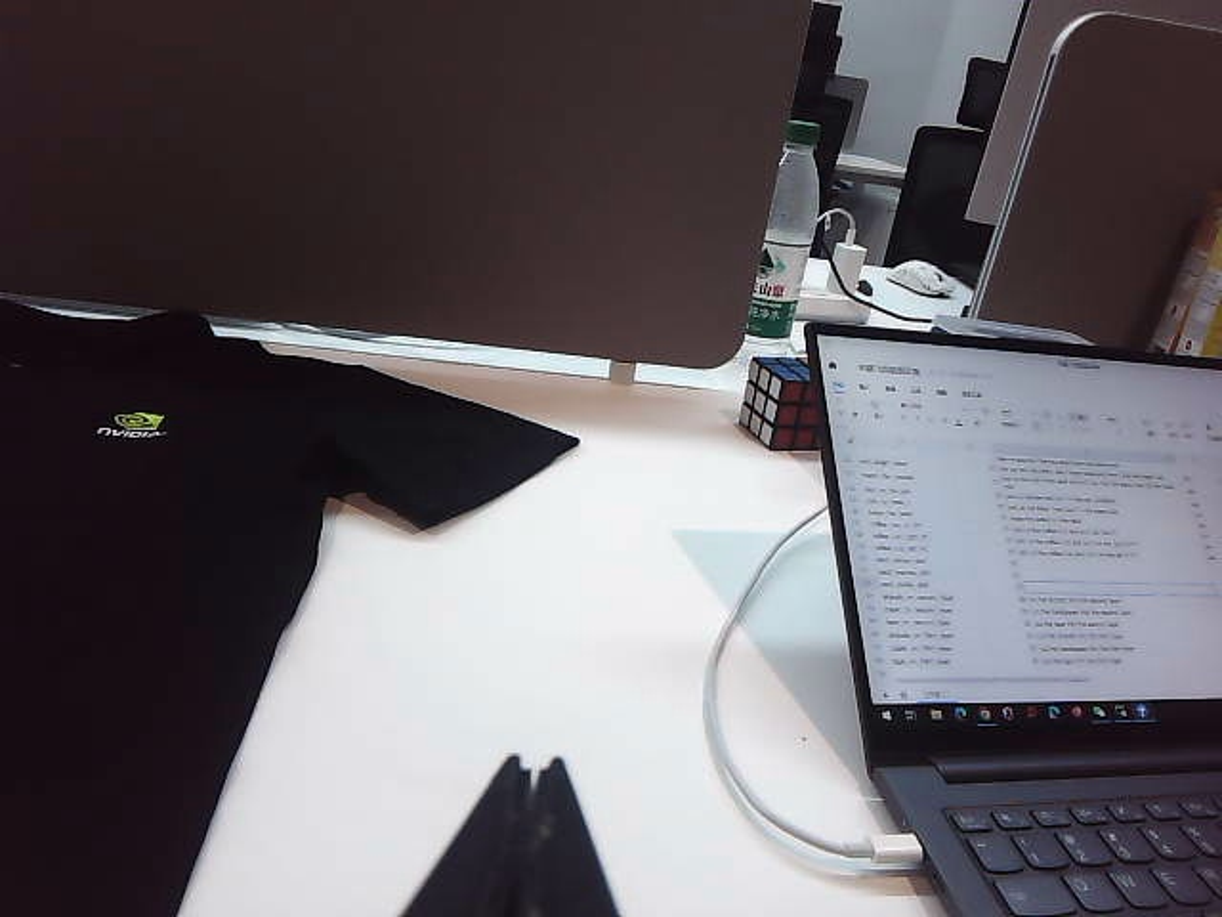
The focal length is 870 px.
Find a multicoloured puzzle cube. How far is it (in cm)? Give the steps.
Position in the image: (779, 404)
Edge pixels: (779, 356), (779, 449)
Apparent size = 449 - 356 = 93 px
Physical size ≈ 7.5 cm
Distance from the camera = focal length · physical size / apparent size = 870 · 7.5 / 93 = 70.2 cm
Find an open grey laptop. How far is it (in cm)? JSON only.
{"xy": [1024, 593], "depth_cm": 39.9}
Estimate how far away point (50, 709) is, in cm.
33.4
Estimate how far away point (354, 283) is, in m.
0.717
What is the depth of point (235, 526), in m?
0.471
